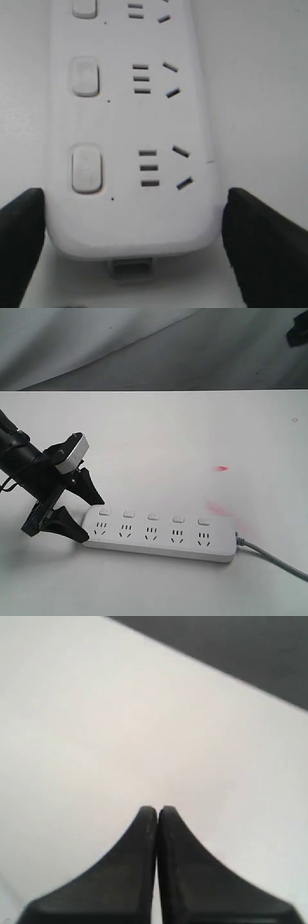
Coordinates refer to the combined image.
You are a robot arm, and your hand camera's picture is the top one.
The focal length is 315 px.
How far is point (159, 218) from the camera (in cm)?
12.0
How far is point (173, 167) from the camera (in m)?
0.129
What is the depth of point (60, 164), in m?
0.125
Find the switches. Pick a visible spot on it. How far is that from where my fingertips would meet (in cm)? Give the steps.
Where the fingertips would meet: at (138, 223), depth ≈ 12.0 cm
Switches: at (87, 169), depth ≈ 12.4 cm
Forward = object depth - fingertip depth = 12.4 - 12.0 = 0.4 cm
Right of the fingertips ≈ -2.0 cm
Down from the fingertips ≈ -2.0 cm
Total distance = sqrt(forward^2 + right^2 + down^2) = sqrt(0.4^2 + (-2.0)^2 + (-2.0)^2) = 2.9 cm
